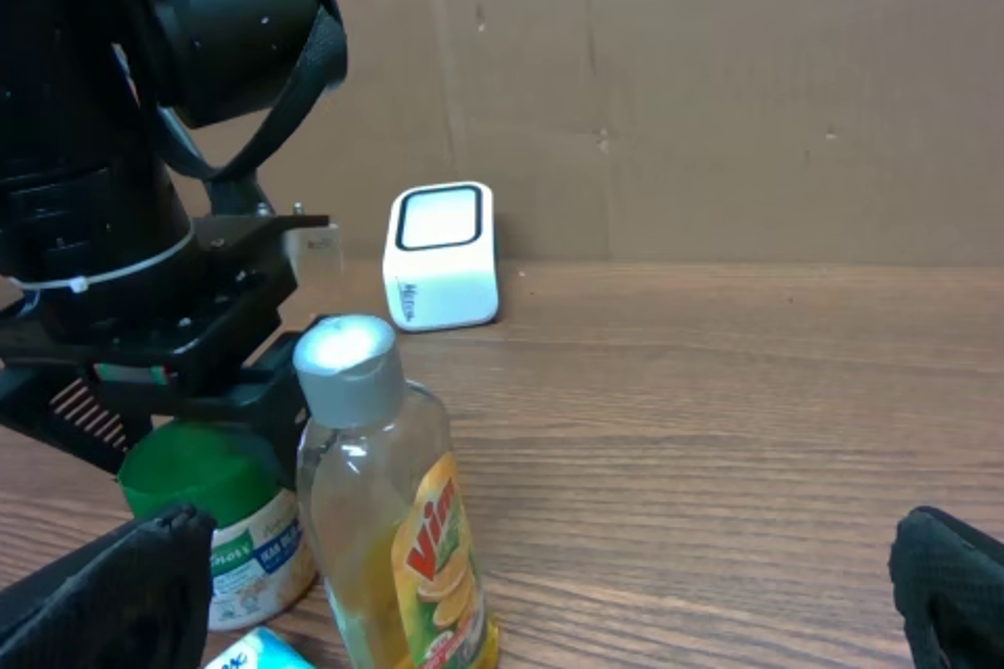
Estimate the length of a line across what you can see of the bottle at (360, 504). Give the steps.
True size ≈ 5.0 cm
Opposite edges: (304, 518), (457, 482)
Apparent size = √((457 − 304)² + (518 − 482)²) = 157 px
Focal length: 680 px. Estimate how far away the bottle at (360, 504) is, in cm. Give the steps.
Depth = focal length × true size / apparent size = 680 × 5.0 / 157 = 21.7 cm
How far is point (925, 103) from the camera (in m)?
0.523
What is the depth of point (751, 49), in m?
0.541
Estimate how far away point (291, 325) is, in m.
0.599
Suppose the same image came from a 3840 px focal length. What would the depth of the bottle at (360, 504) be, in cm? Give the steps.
Depth = focal length × true size / apparent size = 3840 × 5.0 / 157 = 122.3 cm
